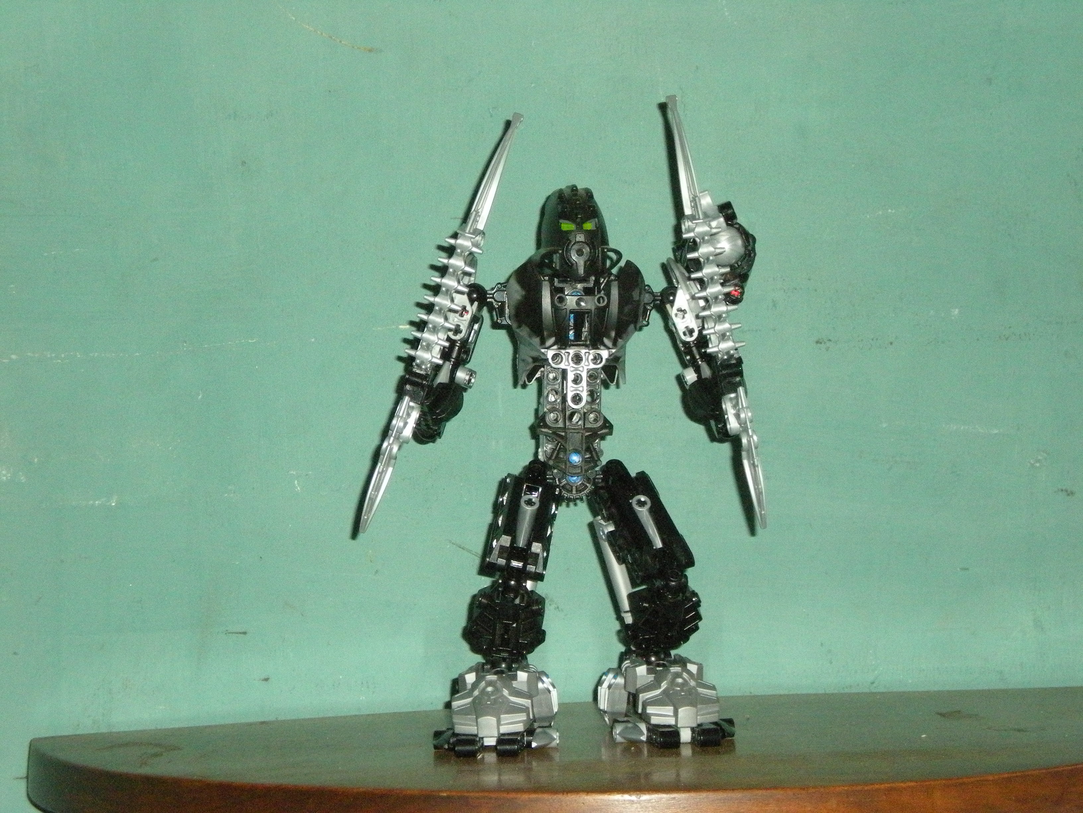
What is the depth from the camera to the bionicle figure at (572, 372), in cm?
143.2
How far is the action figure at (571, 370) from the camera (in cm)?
143.2
